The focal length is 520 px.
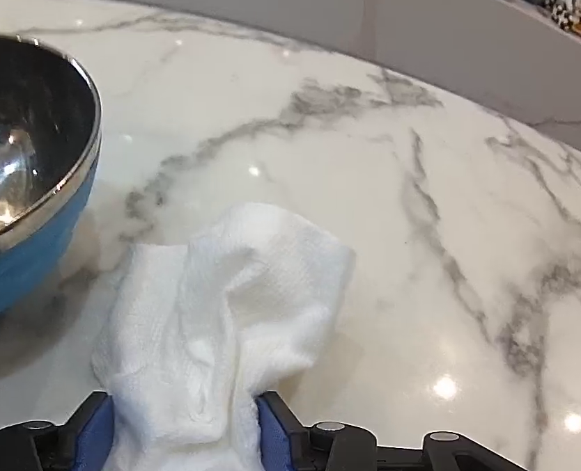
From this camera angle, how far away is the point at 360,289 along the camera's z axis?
23.5 cm

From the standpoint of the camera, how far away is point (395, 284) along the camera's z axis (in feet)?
0.798

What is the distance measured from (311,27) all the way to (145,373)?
1.279 meters

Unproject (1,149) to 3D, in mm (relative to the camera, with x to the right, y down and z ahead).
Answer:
(-114, -37, 186)

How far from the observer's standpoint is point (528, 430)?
0.210 meters

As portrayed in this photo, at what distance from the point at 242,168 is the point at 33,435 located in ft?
0.665

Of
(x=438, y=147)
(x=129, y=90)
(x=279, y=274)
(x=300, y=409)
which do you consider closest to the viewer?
(x=279, y=274)

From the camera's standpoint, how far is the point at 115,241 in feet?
0.703

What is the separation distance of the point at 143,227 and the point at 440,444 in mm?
170

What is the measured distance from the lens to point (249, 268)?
146mm

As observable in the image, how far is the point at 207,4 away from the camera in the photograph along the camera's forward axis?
1.245 metres

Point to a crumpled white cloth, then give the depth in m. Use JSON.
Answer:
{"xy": [224, 326], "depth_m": 0.138}

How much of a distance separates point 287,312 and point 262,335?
0.034 feet

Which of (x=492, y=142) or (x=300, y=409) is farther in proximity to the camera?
(x=492, y=142)

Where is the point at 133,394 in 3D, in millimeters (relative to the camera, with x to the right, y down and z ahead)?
(-39, 40, 122)

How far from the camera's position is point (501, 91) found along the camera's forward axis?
4.312 feet

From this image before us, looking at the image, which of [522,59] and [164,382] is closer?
[164,382]

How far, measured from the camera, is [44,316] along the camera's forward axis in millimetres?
181
